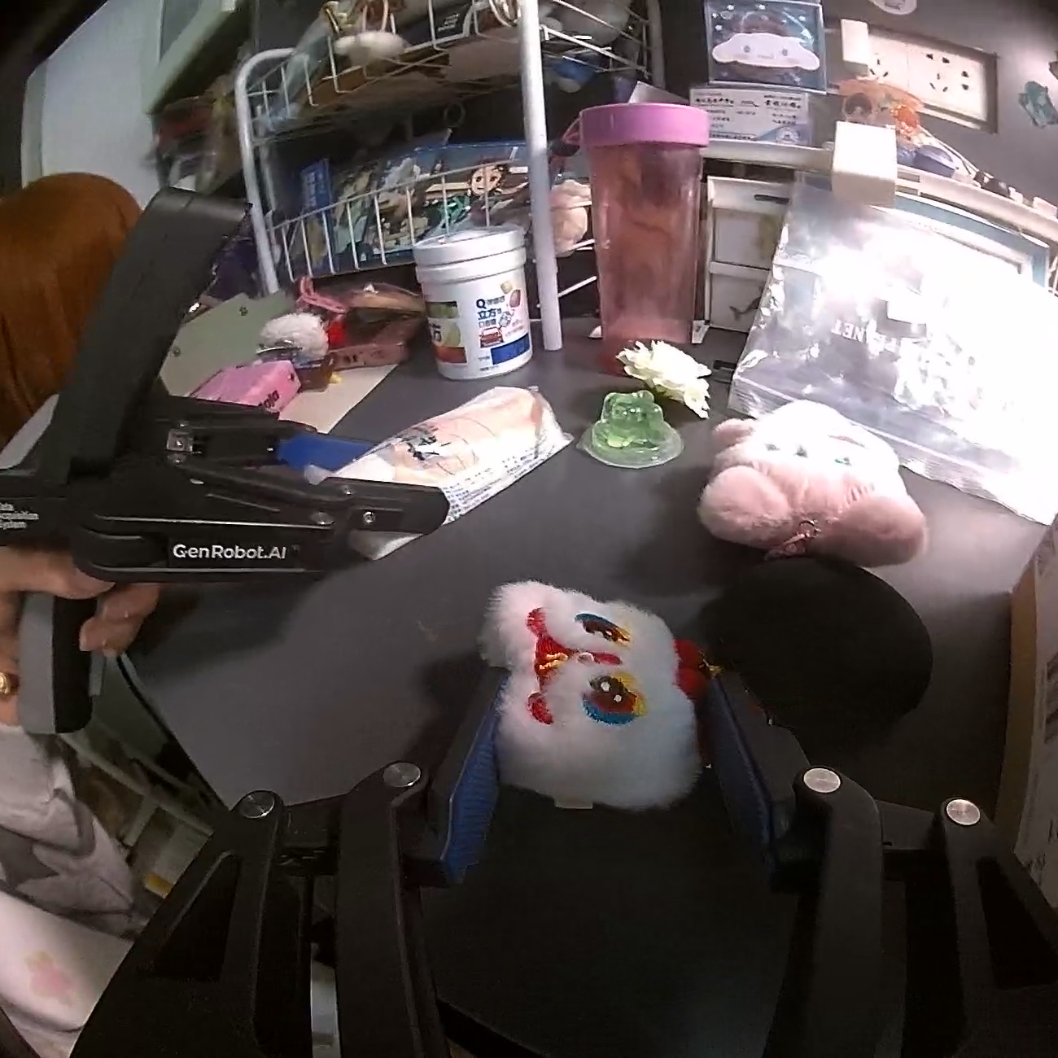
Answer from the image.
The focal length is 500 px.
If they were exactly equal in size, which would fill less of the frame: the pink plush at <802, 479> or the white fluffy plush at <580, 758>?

the pink plush

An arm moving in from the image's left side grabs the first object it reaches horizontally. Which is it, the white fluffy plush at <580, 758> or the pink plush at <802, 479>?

the white fluffy plush

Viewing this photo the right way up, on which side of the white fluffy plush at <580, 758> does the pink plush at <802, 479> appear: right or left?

right

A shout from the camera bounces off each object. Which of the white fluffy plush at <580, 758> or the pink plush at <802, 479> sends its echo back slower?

the pink plush

